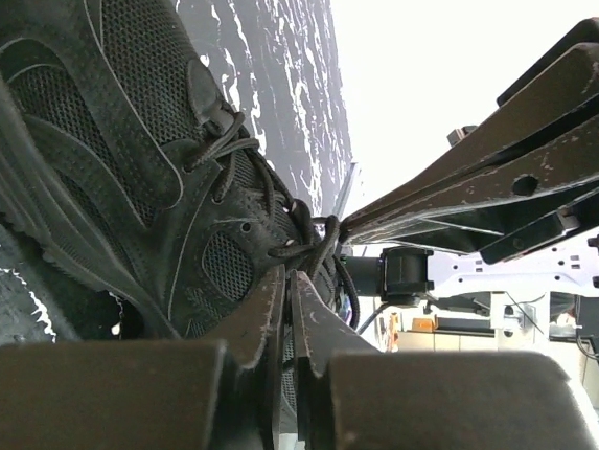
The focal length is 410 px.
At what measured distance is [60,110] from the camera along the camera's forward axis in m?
0.129

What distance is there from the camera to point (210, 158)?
0.147 meters

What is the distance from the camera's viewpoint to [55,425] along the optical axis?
0.100 feet

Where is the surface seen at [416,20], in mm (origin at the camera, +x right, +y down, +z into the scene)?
(200, -349, 693)

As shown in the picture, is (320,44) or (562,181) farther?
(320,44)

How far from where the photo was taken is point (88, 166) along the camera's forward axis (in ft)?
0.452

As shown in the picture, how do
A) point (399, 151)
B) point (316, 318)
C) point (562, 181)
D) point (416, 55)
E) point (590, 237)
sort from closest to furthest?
point (316, 318) < point (562, 181) < point (590, 237) < point (416, 55) < point (399, 151)

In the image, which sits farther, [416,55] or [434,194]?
[416,55]

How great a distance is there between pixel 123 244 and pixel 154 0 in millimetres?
88

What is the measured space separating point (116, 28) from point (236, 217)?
73 millimetres

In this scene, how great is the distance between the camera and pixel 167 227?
0.489 feet

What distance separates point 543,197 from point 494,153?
0.032 meters

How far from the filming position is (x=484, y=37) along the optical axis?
68.5cm

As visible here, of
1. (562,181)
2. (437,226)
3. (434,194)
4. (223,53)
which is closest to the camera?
(562,181)

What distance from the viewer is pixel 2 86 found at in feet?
0.414

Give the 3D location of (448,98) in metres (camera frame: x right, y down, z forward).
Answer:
(0.277, -0.233, 0.754)

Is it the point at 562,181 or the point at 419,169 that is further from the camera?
the point at 419,169

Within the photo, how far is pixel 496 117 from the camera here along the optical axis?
0.173m

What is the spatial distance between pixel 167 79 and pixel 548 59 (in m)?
0.154

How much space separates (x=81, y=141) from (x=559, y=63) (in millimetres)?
178

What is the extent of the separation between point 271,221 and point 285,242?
0.037 feet

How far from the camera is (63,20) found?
120 mm

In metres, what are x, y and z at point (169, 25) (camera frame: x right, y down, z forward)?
(-0.046, -0.070, 0.143)
